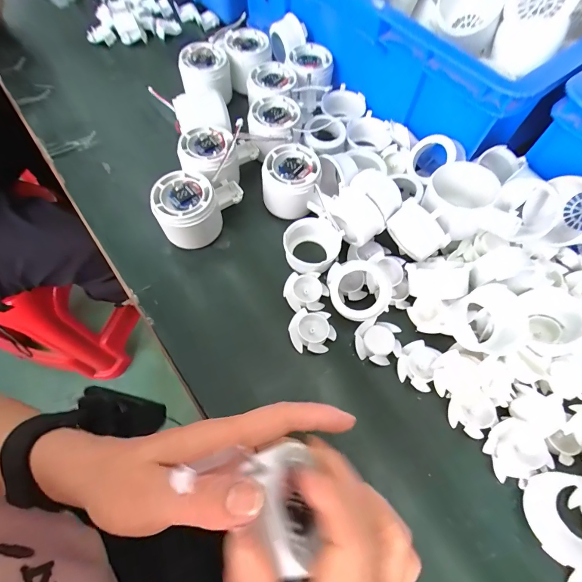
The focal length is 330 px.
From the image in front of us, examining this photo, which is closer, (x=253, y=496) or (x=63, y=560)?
(x=253, y=496)

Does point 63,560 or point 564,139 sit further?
point 564,139

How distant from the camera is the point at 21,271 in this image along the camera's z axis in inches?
21.07

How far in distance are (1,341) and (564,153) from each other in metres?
1.143

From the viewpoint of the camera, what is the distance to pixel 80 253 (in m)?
0.535

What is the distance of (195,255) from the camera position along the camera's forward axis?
1.108 ft

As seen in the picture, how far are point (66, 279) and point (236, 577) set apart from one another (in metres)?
0.586

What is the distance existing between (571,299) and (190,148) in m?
0.378

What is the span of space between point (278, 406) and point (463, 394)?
0.167 metres

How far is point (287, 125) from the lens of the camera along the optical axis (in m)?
0.354

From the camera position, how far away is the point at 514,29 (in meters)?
0.324

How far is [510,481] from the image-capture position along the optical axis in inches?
10.16

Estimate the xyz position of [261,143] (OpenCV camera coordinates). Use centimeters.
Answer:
(-3.1, -15.7, 35.6)

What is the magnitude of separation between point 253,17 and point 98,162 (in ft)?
1.113

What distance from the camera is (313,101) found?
402 mm

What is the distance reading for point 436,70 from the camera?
1.058 feet

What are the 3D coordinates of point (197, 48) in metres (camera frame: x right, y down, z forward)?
(-0.110, -0.284, 0.392)

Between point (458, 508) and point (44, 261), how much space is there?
62.7cm

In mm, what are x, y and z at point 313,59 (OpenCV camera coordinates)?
(27, -285, 410)

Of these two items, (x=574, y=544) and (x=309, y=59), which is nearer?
(x=574, y=544)

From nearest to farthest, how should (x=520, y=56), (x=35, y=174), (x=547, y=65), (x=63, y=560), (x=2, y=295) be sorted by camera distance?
(x=63, y=560) < (x=547, y=65) < (x=520, y=56) < (x=2, y=295) < (x=35, y=174)

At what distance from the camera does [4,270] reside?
1.726 ft

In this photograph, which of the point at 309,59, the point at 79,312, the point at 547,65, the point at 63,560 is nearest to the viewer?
the point at 63,560
